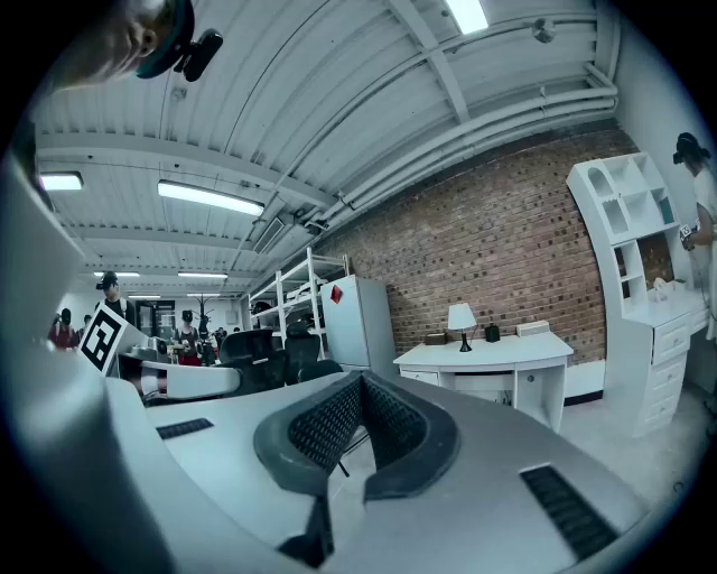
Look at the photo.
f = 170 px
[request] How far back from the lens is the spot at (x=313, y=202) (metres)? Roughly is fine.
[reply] Roughly 2.1m from the viewpoint.
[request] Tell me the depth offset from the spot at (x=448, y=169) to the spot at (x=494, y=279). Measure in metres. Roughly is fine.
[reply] I'd say -0.2m.
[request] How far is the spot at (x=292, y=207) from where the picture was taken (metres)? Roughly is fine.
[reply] That's 2.4m.
